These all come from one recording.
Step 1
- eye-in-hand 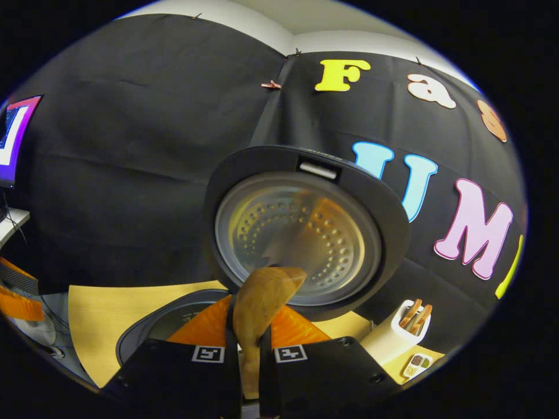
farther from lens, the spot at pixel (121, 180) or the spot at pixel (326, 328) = the spot at pixel (121, 180)
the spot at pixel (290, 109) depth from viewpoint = 78.4 centimeters
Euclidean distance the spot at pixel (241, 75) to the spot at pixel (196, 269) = 139.9 centimeters
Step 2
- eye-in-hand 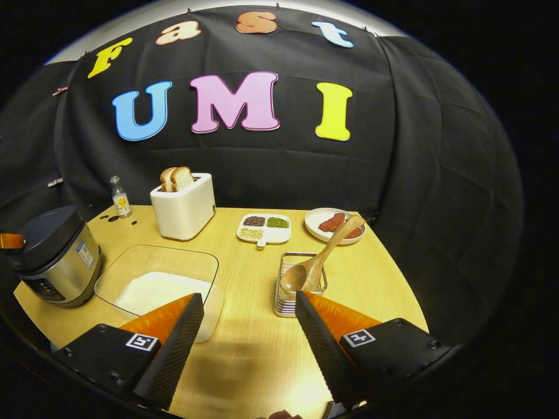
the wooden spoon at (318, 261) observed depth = 28.3 centimeters
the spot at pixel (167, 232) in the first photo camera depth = 93.2 centimeters
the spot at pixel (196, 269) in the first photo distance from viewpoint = 104.6 centimeters
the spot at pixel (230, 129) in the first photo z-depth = 92.3 centimeters
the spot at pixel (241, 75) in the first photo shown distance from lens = 80.0 centimeters
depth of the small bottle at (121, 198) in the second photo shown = 50.9 centimeters
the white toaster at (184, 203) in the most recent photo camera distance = 44.0 centimeters
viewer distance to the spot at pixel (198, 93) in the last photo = 52.9 centimeters
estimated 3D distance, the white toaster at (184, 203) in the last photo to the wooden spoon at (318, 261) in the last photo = 36.4 centimeters
